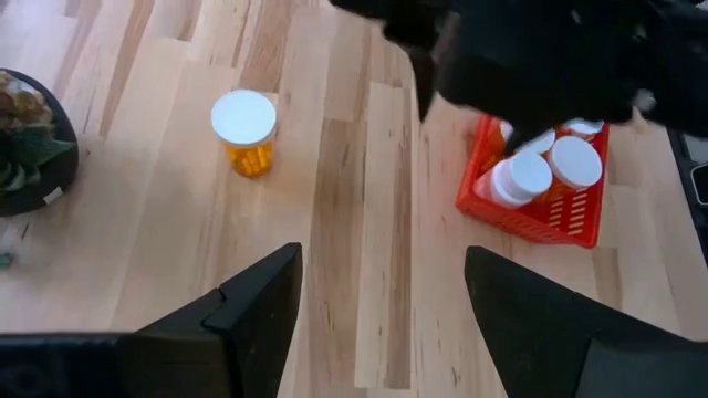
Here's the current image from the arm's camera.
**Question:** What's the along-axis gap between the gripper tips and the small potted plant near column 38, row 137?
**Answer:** 11.2cm

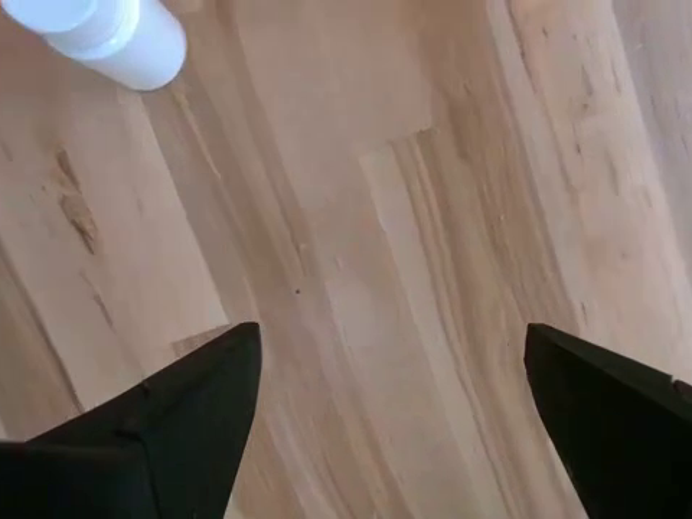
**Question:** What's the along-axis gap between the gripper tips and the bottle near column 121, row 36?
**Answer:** 8.8cm

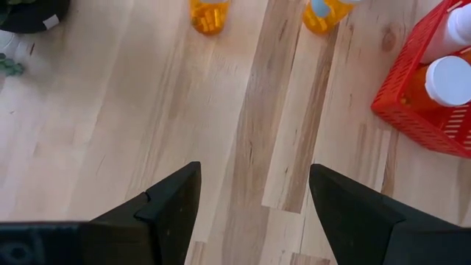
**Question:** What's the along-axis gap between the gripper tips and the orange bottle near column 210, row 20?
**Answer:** 17.2cm

